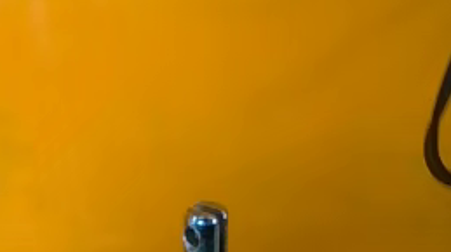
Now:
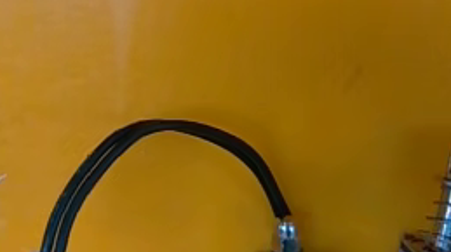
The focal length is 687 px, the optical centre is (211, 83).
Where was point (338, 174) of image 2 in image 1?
out of view
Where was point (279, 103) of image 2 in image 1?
out of view
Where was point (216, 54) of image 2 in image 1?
out of view
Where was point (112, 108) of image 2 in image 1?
out of view
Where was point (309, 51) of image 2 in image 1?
out of view
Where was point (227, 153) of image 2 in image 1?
out of view
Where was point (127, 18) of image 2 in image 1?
out of view
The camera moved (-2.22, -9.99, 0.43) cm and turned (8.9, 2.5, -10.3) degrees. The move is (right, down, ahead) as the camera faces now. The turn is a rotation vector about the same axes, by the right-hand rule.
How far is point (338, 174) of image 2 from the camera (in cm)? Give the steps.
Same point in image 1: out of view, so can't triangulate
Depth by eye ≈ 13.6 cm
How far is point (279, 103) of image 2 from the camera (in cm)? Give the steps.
Same point in image 1: out of view, so can't triangulate
Depth by eye ≈ 13.3 cm
